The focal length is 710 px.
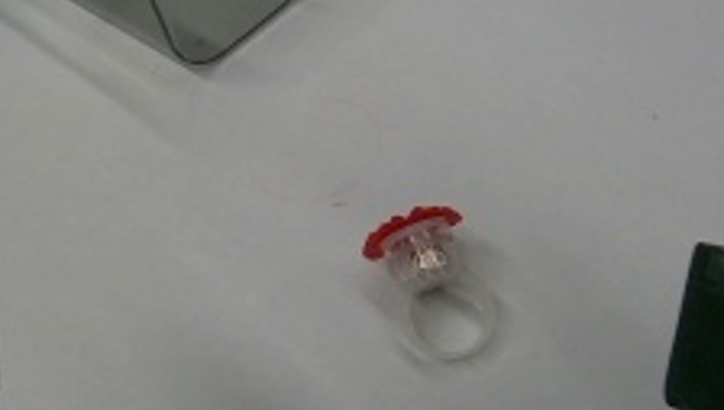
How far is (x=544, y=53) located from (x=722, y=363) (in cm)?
14.0

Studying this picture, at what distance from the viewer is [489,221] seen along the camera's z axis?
17.9cm

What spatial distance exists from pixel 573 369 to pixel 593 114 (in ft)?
0.243

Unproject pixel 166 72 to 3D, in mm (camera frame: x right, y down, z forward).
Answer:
(-67, -46, 234)

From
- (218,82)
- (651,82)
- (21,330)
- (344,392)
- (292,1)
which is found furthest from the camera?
(292,1)

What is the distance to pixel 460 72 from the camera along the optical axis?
0.704ft

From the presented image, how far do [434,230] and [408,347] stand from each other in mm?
27

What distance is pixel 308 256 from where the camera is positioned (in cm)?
18.0

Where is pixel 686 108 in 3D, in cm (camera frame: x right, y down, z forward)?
(8.1, -2.5, 19.2)

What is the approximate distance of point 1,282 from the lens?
0.187 m

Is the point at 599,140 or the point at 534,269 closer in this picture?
the point at 534,269

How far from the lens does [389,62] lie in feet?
0.728

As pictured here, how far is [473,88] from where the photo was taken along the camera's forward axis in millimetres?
209

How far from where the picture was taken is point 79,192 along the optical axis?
205 millimetres

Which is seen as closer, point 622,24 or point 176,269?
point 176,269

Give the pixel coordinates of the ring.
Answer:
(428,269)

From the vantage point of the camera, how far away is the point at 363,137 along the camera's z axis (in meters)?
0.203

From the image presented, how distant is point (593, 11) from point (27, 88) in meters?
0.191
